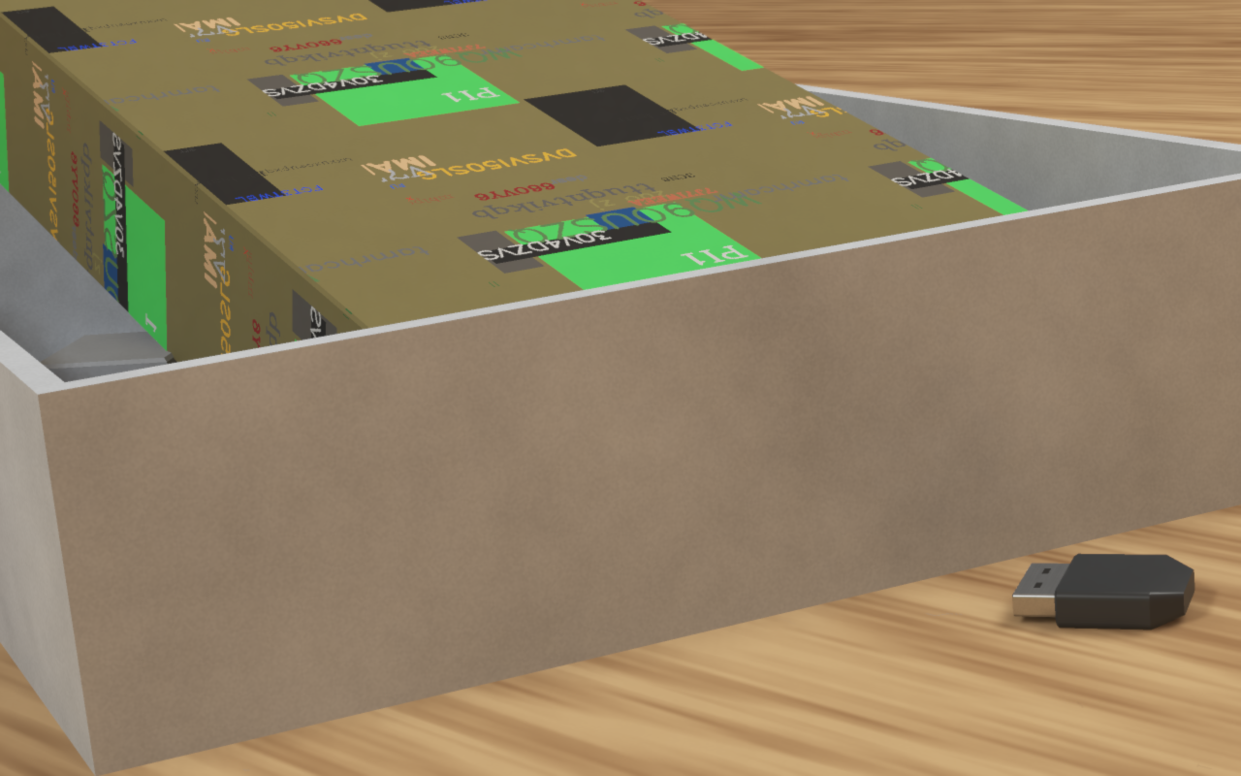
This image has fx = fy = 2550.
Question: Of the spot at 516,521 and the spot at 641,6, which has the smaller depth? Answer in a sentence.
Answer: Comparing how far the spot at 516,521 and the spot at 641,6 are from the camera, the nearer is the spot at 516,521.

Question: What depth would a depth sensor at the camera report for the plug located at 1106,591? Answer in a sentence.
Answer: Relative to the camera, the plug located at 1106,591 sits at a depth of 50.9 centimetres.

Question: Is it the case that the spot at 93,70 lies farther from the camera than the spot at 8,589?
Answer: yes

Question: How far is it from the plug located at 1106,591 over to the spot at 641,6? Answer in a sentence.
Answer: The distance from the plug located at 1106,591 to the spot at 641,6 is 32.9 centimetres.

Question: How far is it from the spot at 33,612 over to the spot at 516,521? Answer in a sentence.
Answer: A straight line from the spot at 33,612 to the spot at 516,521 would be 10.1 centimetres long.

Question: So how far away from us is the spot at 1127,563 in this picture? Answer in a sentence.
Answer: The camera is separated from the spot at 1127,563 by 52.5 centimetres.

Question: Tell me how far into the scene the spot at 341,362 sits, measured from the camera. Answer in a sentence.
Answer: Measured from the camera, the spot at 341,362 is 49.1 centimetres away.

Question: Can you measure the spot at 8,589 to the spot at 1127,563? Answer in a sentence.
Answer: The spot at 1127,563 lies at a distance from the spot at 8,589 of about 23.7 centimetres.

